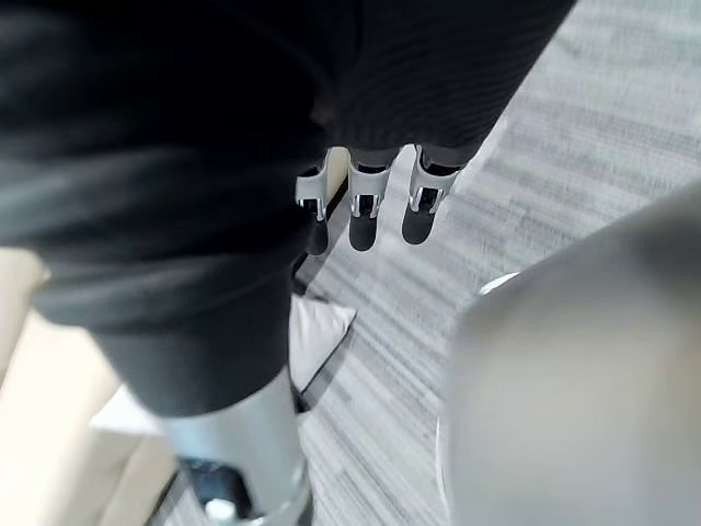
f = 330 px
Of the two, point <370, 145> and point <619, 343>, the one nearest the camera is point <370, 145>.
In this image, the depth of point <64, 334> is roughly 0.80 metres.
Between point <467, 114> and point <483, 412>, the one that lies farther from the camera is point <483, 412>.
